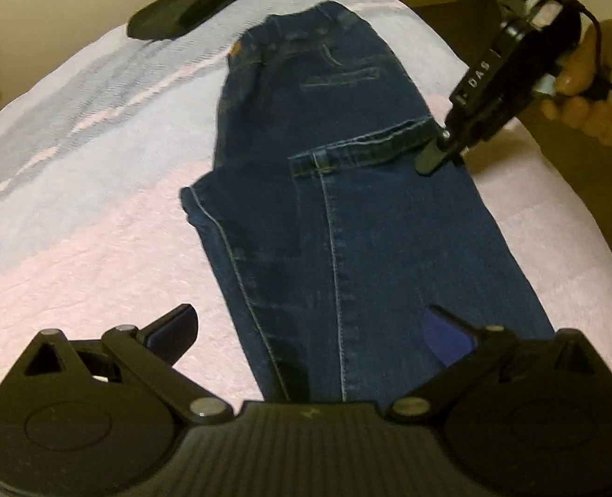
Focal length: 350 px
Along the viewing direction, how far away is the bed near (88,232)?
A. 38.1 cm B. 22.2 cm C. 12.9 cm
A
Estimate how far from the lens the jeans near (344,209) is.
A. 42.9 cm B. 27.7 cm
B
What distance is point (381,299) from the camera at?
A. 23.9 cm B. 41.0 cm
A
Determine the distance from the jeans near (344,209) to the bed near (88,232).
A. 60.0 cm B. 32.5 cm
B
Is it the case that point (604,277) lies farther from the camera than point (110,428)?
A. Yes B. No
A
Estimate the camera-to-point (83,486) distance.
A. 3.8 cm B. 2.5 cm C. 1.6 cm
A
